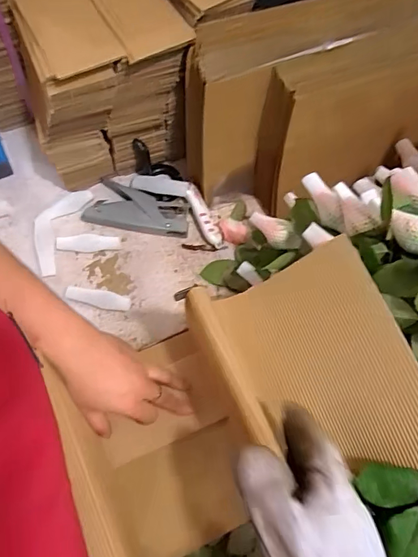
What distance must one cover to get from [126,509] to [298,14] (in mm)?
570

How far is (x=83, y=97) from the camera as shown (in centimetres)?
45.8

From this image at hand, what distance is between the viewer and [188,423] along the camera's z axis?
46.2 cm

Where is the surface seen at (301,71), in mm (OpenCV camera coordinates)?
(105, -237, 481)

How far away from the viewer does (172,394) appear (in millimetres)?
446

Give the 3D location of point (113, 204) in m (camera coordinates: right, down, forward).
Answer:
(-0.142, -0.110, 0.604)

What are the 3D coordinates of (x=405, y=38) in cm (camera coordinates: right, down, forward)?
(23.4, -28.9, 51.4)

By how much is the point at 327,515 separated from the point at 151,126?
49.4 centimetres

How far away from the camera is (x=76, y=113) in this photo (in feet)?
1.57

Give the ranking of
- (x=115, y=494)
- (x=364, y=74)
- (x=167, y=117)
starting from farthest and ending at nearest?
(x=167, y=117) → (x=364, y=74) → (x=115, y=494)

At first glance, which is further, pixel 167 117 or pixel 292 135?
pixel 167 117

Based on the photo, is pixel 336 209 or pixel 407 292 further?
pixel 336 209

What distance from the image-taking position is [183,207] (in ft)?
2.01

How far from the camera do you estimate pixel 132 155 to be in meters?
0.60

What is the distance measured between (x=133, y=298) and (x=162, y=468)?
0.731 ft

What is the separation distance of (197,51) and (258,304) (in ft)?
0.96

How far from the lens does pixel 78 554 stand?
21.2cm

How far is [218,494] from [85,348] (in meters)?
0.22

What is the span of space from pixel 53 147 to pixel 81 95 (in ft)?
0.33

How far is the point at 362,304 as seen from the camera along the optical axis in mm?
394

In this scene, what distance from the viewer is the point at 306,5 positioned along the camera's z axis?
0.47m

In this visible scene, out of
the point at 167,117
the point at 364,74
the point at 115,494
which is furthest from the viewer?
the point at 167,117

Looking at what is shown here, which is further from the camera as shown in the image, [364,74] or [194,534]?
[364,74]
